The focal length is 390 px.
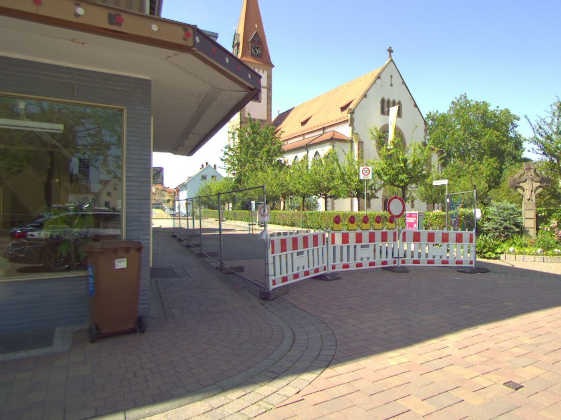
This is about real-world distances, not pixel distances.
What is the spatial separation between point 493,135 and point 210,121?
62.2 meters

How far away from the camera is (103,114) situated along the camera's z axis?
5.80 m

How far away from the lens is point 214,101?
6.64m

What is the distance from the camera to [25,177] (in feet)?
63.4

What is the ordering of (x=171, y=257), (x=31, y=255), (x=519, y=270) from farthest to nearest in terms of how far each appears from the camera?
(x=171, y=257) → (x=519, y=270) → (x=31, y=255)

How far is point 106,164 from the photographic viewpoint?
492 inches

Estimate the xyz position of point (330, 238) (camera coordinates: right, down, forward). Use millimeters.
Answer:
(1170, 640, 9082)

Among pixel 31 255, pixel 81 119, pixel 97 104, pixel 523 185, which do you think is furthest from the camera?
pixel 523 185

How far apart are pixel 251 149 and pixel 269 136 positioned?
2.61m

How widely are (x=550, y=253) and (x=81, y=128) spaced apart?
41.9ft

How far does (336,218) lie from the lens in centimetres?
2121

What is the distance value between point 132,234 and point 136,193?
0.53 m

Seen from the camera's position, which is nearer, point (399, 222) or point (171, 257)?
point (171, 257)

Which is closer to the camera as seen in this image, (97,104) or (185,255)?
(97,104)

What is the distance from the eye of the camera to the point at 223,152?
1818 inches

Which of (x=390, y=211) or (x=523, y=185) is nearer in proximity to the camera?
(x=390, y=211)

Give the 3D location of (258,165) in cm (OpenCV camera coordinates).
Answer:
(-232, -477, 4354)

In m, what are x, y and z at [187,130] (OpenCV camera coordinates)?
(-2.11, -1.77, 9.27)

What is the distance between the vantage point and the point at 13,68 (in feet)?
16.1

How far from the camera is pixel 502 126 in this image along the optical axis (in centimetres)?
6493

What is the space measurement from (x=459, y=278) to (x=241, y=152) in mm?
39796

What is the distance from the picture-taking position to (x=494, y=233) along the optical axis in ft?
45.2

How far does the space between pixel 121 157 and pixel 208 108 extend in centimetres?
222
